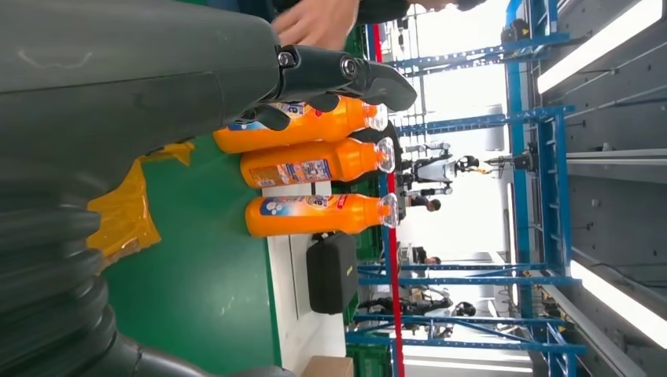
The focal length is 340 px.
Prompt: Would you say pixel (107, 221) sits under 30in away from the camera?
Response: Yes

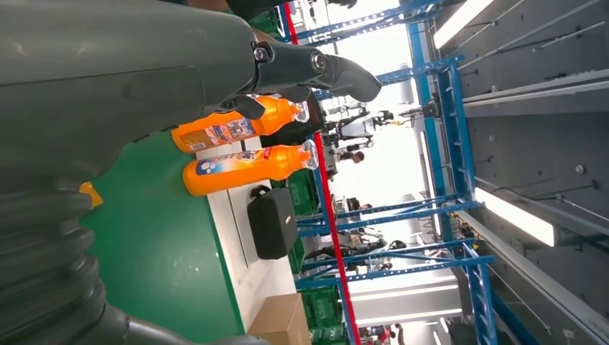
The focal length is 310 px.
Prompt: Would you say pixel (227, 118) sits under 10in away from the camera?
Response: No

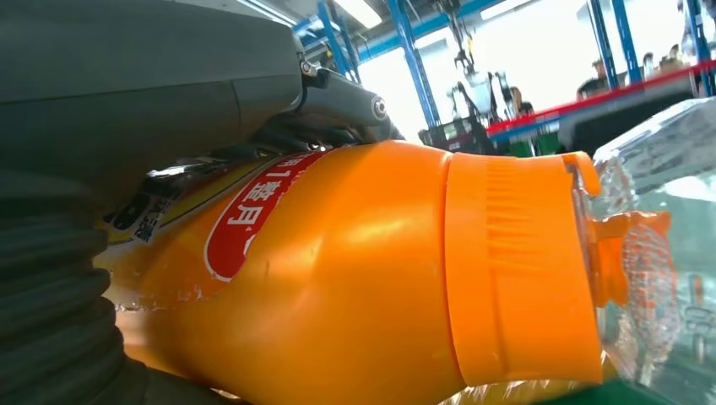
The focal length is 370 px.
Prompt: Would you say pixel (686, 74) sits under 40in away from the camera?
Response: No

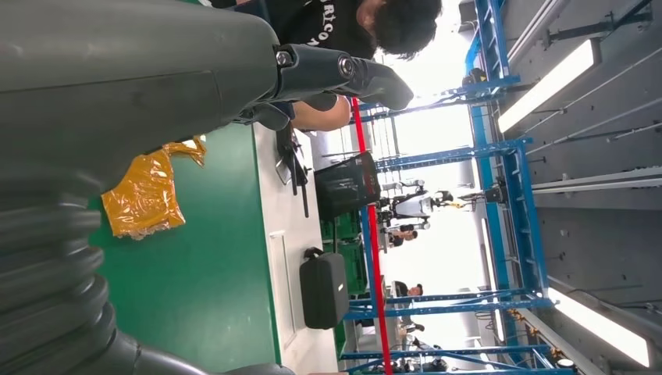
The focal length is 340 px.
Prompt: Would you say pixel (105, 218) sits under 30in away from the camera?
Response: Yes

